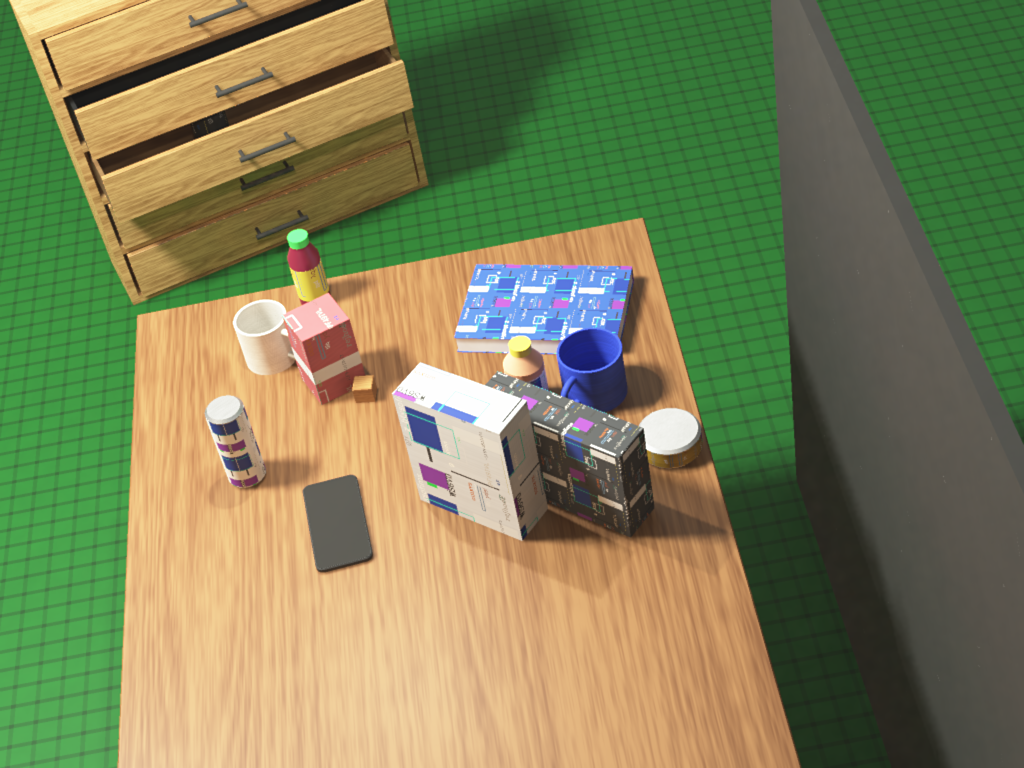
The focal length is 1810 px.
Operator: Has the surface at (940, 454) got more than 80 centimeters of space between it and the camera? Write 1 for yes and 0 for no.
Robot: 1
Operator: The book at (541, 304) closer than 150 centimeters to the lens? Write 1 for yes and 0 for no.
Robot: 0
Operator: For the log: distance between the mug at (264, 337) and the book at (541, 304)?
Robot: Roughly 40 centimeters.
